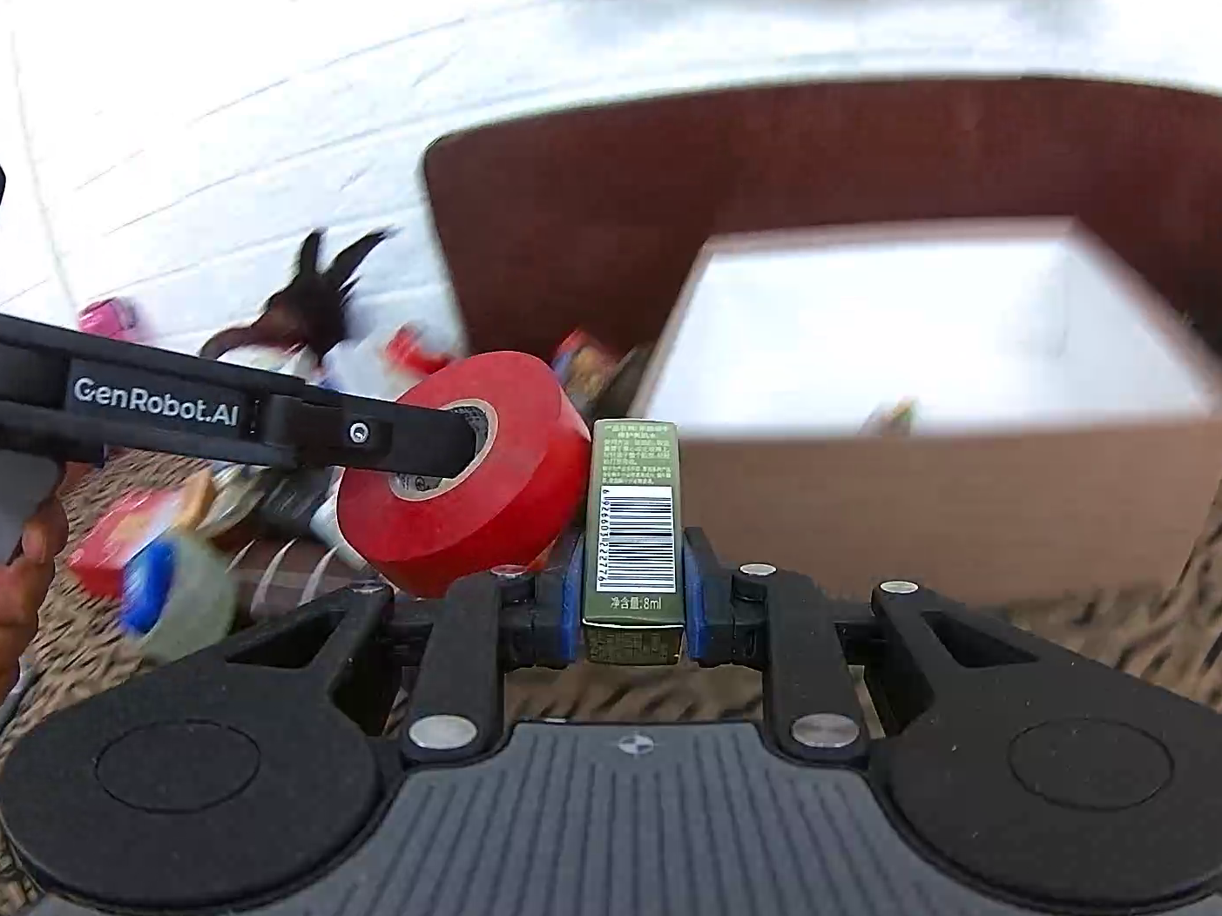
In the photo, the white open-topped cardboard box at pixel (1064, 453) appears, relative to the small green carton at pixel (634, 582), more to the right.
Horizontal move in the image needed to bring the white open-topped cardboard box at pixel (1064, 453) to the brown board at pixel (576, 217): left.
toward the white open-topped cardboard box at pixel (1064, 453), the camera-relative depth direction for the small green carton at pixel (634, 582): farther
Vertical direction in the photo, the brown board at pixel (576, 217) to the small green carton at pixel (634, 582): down.
